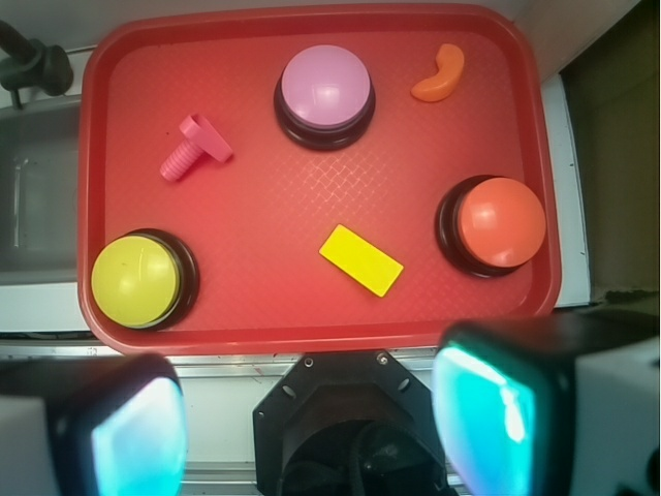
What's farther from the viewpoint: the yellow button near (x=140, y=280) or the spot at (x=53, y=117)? the spot at (x=53, y=117)
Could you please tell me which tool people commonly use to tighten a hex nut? A wrench
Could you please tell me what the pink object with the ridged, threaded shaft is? It is a pink toy bolt.
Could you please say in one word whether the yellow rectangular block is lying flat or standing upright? Flat
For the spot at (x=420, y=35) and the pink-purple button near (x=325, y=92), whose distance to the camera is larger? the spot at (x=420, y=35)
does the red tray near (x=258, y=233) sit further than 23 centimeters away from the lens yes
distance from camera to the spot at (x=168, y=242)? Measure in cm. 27.1 centimeters
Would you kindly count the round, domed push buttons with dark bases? Three buttons
